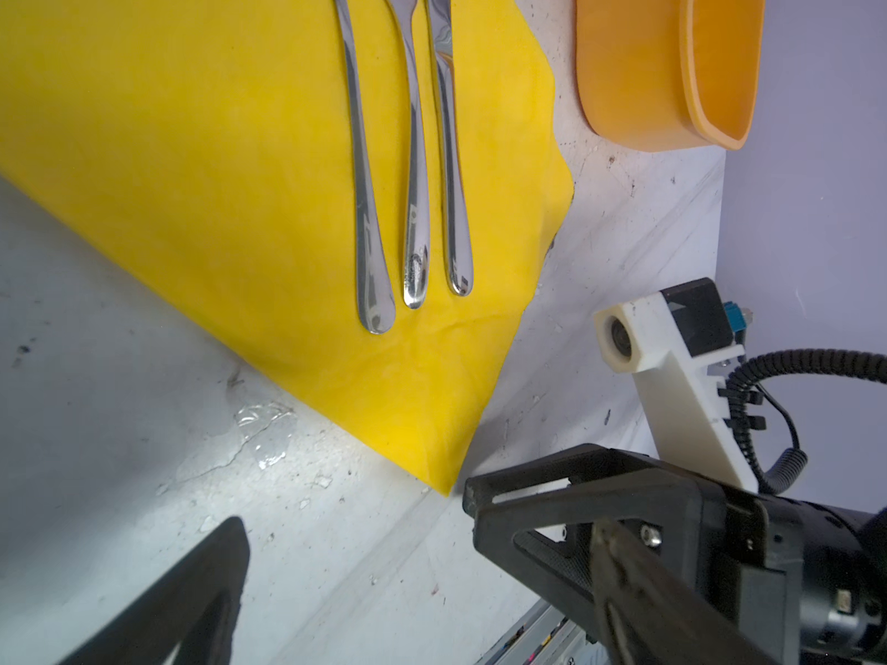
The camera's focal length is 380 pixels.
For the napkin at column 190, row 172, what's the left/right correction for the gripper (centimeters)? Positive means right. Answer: -7
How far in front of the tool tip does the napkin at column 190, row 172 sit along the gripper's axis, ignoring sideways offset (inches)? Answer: 2
